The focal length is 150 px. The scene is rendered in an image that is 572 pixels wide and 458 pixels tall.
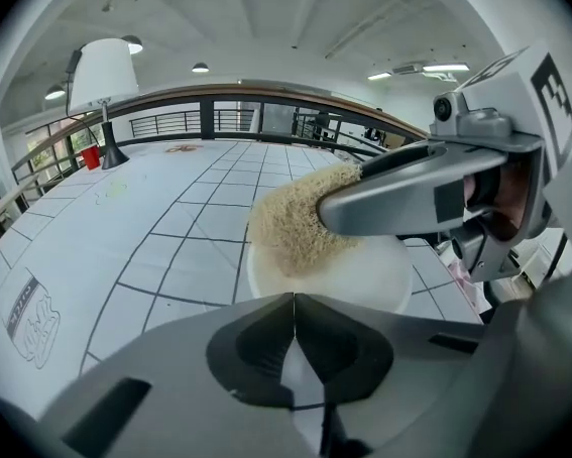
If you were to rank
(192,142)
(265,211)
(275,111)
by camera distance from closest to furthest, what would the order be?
1. (265,211)
2. (192,142)
3. (275,111)

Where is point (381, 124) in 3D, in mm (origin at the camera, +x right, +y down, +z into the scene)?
(516, -560, 629)

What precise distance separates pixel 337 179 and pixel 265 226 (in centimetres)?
5.4

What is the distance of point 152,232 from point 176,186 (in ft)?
0.404

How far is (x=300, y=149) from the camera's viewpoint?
0.542 m

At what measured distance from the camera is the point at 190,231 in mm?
161

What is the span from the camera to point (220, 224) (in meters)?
0.177

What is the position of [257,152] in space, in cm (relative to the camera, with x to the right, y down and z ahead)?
(-9.0, -23.7, 43.8)

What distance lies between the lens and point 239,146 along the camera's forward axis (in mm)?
480

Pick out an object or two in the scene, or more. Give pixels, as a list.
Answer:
- plate (379, 277)

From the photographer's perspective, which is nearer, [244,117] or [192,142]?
[192,142]

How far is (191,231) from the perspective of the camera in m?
0.161

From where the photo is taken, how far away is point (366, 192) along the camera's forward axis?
6.6 centimetres

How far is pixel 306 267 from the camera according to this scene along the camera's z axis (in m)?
0.105

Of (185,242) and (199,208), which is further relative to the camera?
(199,208)

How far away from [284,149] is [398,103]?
22.832 feet

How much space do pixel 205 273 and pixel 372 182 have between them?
0.144 metres

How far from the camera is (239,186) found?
0.840ft
